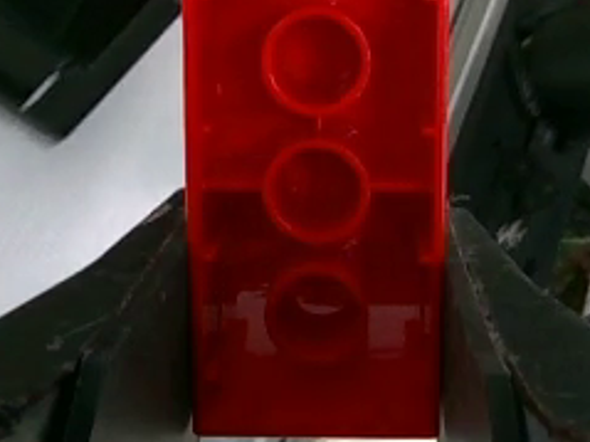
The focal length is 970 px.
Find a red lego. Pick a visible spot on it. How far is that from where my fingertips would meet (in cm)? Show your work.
Where the fingertips would meet: at (320, 221), depth ≈ 14.9 cm
Red lego: at (314, 28), depth ≈ 11.5 cm
Ahead = object depth − fingertip depth = 11.5 − 14.9 = -3.4 cm
Right of the fingertips ≈ 0.1 cm
Down from the fingertips ≈ -2.7 cm
Distance = √(ahead² + right² + down²) = √((-3.4)² + 0.1² + (-2.7)²) = 4.3 cm
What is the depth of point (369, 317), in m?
0.12
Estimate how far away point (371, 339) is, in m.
0.12
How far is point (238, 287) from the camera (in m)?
0.12
